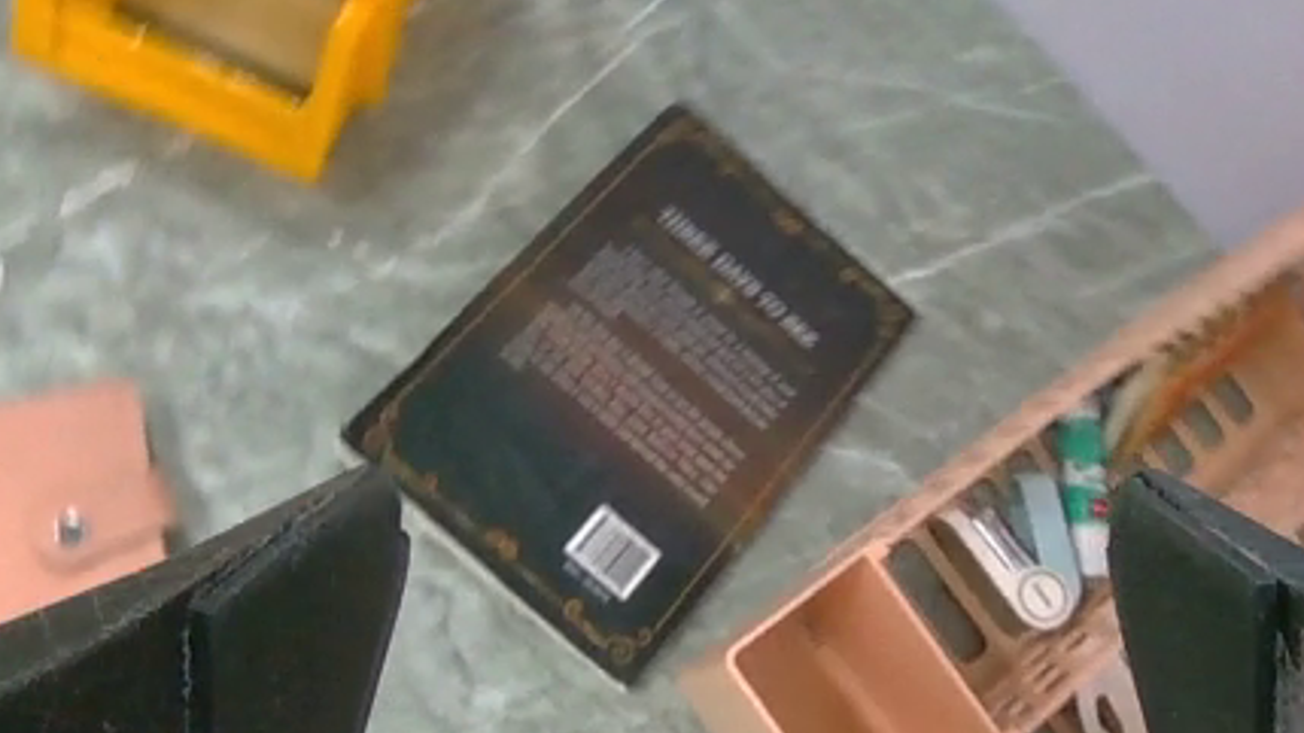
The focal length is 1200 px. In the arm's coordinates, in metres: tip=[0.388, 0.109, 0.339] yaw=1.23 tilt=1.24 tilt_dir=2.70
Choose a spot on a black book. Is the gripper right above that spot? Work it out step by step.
Black book: pixel (606, 427)
Spot straight below the gripper: (534, 670)
Error right in the image ≈ 0.020 m
Error up in the image ≈ 0.094 m
Image right, in the arm's axes = (cos(yaw), sin(yaw)) = (cos(1.23), sin(1.23)) = (0.334, 0.942)
Image up, in the arm's axes = (-sin(yaw), cos(yaw)) = (-0.942, 0.334)
Move = error right * image right + error up * image up = 0.020 * (0.334, 0.942) + 0.094 * (-0.942, 0.334) = (-0.082, 0.050) m
Target = tip + move = (0.388, 0.109) + (-0.082, 0.050) = (0.306, 0.159) m
Distance to move = sqrt((-0.082)^2 + 0.050^2) = 0.096 m
Lined up (within 0.02 m)? 0.096 >= 0.02, so no
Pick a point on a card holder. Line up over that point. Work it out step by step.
Card holder: pixel (31, 497)
Spot straight below the gripper: (534, 670)
Error right in the image ≈ -0.176 m
Error up in the image ≈ 0.050 m
Image right, in the arm's axes = (cos(yaw), sin(yaw)) = (cos(1.23), sin(1.23)) = (0.334, 0.942)
Image up, in the arm's axes = (-sin(yaw), cos(yaw)) = (-0.942, 0.334)
Move = error right * image right + error up * image up = -0.176 * (0.334, 0.942) + 0.050 * (-0.942, 0.334) = (-0.106, -0.149) m
Target = tip + move = (0.388, 0.109) + (-0.106, -0.149) = (0.282, -0.040) m
Distance to move = sqrt((-0.106)^2 + (-0.149)^2) = 0.183 m
Lined up before moving (within 0.02 m)? 0.183 >= 0.02, so no
